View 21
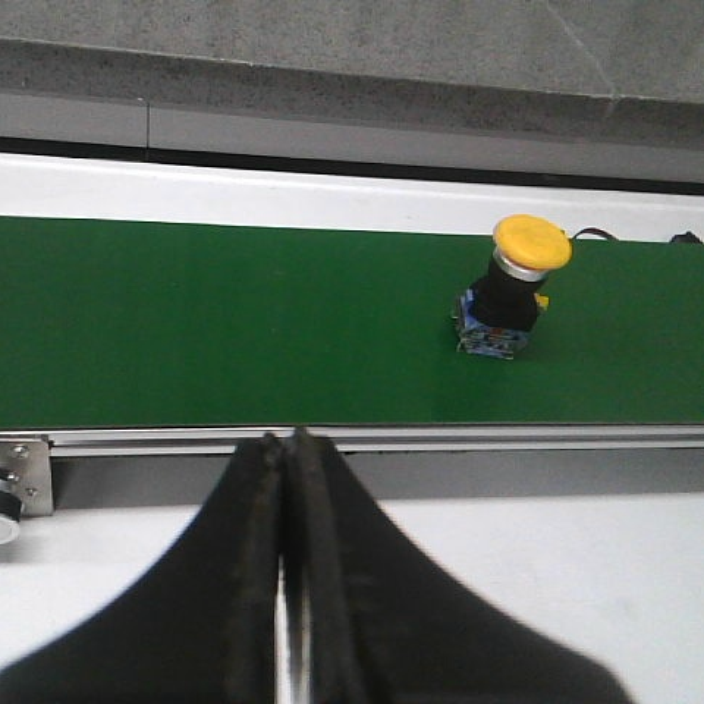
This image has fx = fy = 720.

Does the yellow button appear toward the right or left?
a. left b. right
b

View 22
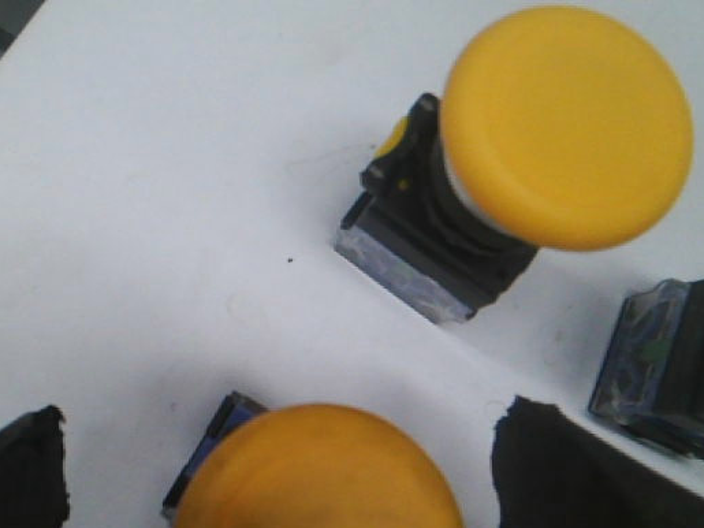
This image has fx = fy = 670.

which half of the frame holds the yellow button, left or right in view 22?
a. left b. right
b

